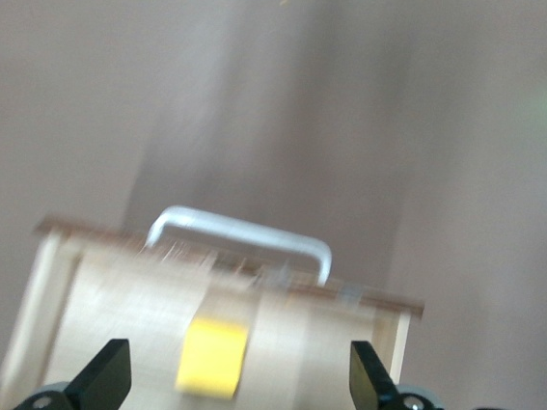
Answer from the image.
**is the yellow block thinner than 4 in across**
Yes

